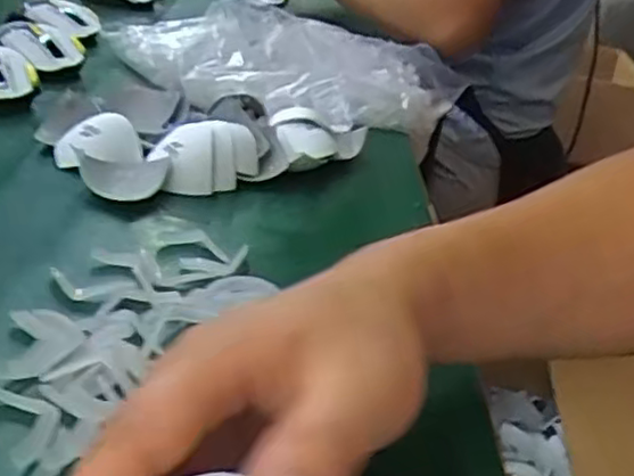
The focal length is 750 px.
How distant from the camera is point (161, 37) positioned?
0.74 metres

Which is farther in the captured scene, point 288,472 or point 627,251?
point 627,251

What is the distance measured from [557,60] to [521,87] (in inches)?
2.23

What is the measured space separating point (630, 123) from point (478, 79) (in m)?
0.57

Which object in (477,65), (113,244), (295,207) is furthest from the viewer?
(477,65)

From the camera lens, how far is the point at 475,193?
1132 mm

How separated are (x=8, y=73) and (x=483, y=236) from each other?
0.47 m

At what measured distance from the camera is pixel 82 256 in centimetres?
43.1

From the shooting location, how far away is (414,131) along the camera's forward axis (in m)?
0.76

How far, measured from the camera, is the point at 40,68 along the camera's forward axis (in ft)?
2.28

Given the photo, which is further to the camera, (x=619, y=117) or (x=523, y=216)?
(x=619, y=117)

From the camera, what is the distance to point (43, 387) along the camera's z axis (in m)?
0.33

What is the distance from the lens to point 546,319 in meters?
0.35

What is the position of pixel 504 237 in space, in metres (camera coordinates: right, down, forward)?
(0.083, 0.000, 0.335)

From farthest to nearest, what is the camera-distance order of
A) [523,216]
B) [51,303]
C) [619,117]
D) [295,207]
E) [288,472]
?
1. [619,117]
2. [295,207]
3. [51,303]
4. [523,216]
5. [288,472]

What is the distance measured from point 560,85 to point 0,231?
81.3cm

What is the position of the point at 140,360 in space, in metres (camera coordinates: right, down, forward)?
(-0.083, 0.058, 0.353)

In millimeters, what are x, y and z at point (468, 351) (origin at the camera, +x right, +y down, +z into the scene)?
(66, 50, 333)

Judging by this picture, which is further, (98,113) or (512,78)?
(512,78)

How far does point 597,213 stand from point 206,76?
0.40 metres

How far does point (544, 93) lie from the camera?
40.81 inches

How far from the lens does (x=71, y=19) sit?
82.1 centimetres

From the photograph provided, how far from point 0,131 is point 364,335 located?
1.508 feet
